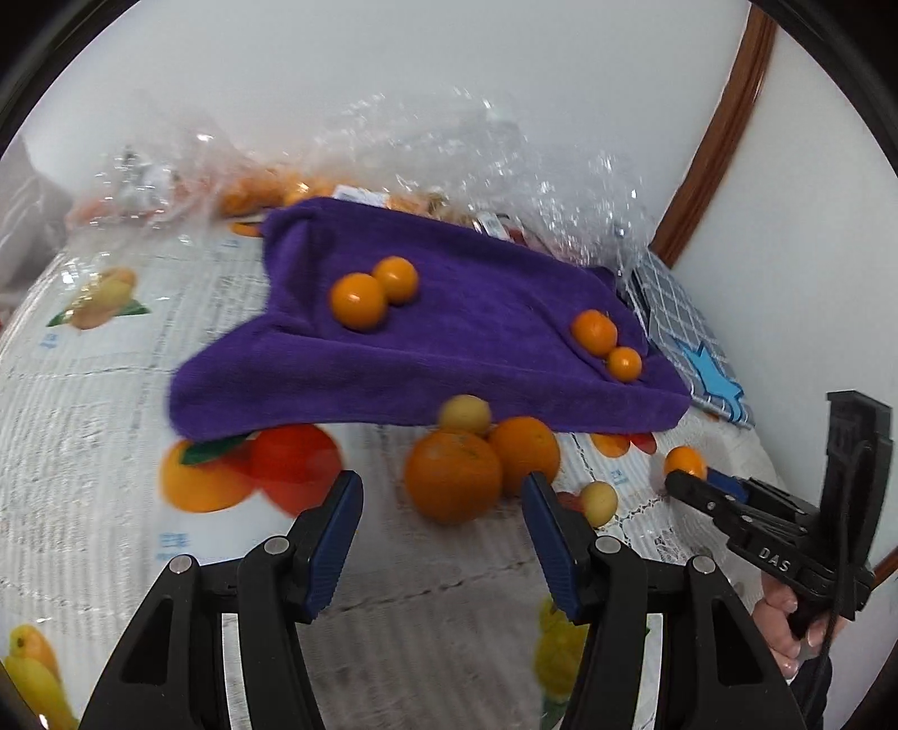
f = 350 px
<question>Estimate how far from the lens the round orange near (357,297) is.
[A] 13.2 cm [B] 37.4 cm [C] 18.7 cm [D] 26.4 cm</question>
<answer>C</answer>
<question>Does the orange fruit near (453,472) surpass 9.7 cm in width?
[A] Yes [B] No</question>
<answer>B</answer>
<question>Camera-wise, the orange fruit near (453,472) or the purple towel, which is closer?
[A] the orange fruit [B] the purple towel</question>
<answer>A</answer>
